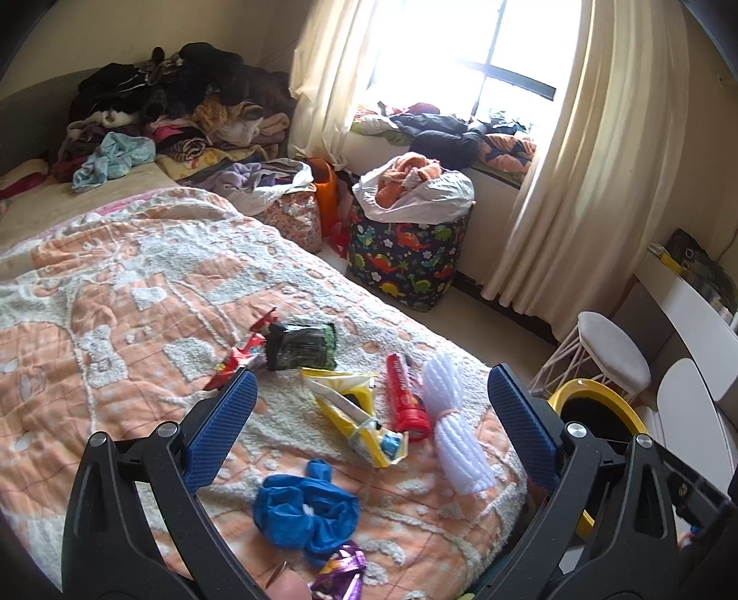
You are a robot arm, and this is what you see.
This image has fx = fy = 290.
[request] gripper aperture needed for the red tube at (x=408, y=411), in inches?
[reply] ~1.1 inches
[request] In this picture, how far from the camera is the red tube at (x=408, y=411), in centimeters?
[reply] ~23.3 centimeters
